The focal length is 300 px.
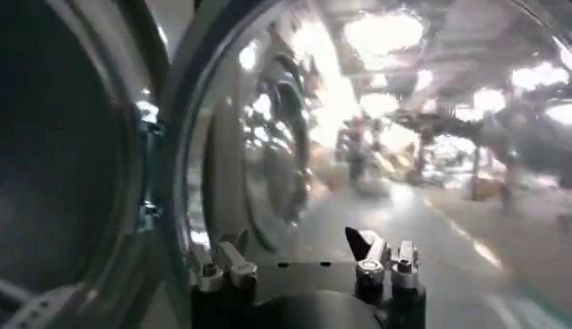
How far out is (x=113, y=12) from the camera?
33.4 cm

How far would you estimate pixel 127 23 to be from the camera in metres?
0.35

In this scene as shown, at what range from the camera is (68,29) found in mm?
311

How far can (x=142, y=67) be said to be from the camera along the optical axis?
1.237 feet

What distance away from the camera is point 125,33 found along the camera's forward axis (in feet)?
1.15

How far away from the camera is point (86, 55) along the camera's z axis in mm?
327

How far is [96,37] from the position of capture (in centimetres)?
32.4

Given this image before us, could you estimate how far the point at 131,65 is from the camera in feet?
1.20

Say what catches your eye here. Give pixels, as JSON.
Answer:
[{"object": "dryer door", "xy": [268, 134]}]
